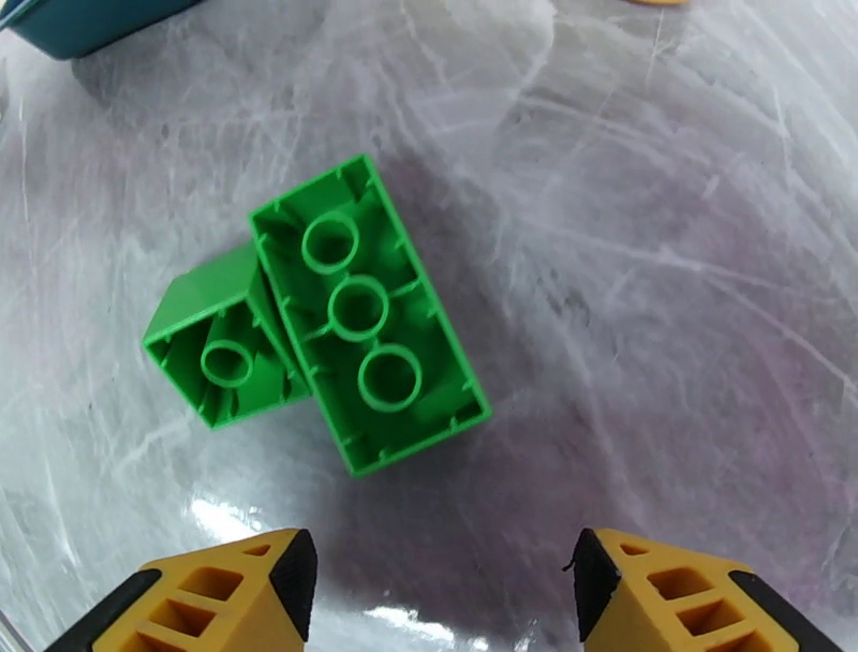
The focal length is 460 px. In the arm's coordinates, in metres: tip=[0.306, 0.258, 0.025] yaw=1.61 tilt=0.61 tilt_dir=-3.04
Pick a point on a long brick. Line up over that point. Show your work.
Long brick: pixel (366, 310)
Going straight down, the gripper lands at: (452, 529)
Gap right in the picture ≈ -0.017 m
Gap up in the picture ≈ 0.054 m
Picture right, in the arm's axes = (cos(yaw), sin(yaw)) = (cos(1.61), sin(1.61)) = (-0.039, 0.999)
Picture up, in the arm's axes = (-sin(yaw), cos(yaw)) = (-0.999, -0.039)
Move = gap right × picture right + gap up × picture up = -0.017 × (-0.039, 0.999) + 0.054 × (-0.999, -0.039) = (-0.053, -0.019) m
Goal = tip + move = (0.306, 0.258) + (-0.053, -0.019) = (0.253, 0.239) m
Distance to move = √((-0.053)² + (-0.019)²) = 0.056 m
Lined up to begin with (within 0.02 m)? 0.056 ≥ 0.02, so no
